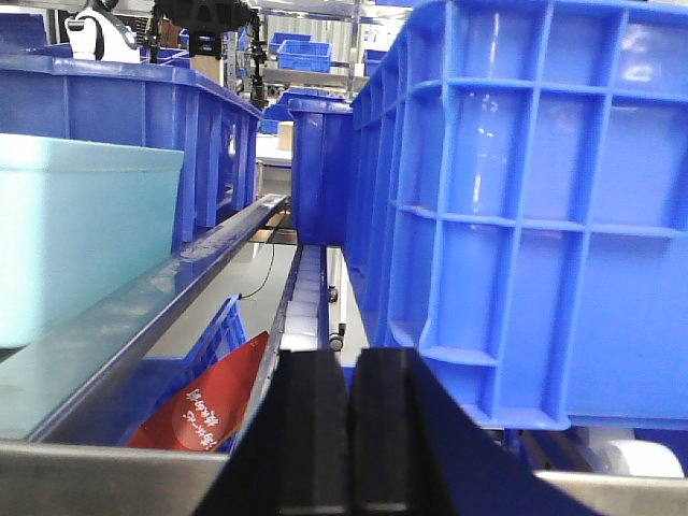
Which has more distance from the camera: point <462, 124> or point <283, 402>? point <462, 124>
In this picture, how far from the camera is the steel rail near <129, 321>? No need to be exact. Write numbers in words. twenty-nine centimetres
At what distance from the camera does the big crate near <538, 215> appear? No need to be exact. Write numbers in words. twenty centimetres
